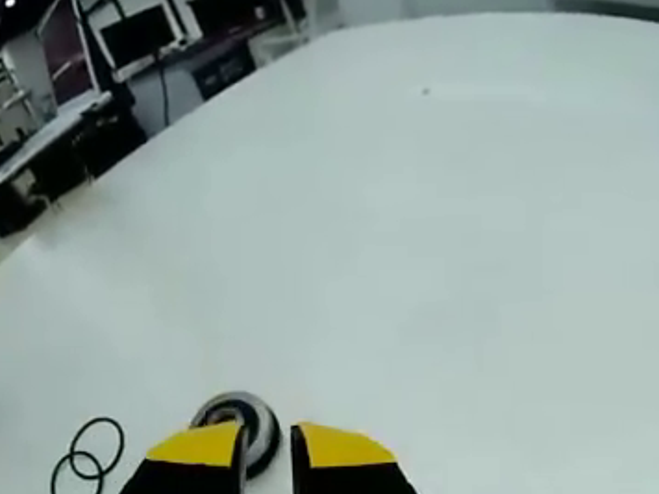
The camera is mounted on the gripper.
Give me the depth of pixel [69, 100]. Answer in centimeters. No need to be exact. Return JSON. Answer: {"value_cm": 67}
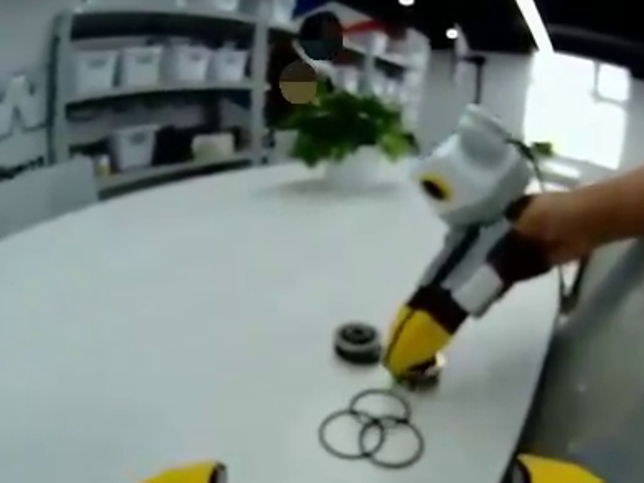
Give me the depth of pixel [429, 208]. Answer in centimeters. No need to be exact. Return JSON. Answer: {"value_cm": 83}
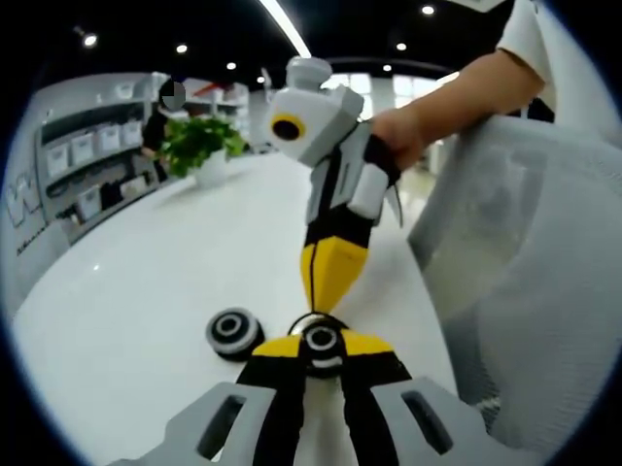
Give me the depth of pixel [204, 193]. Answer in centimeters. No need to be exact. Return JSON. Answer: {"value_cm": 60}
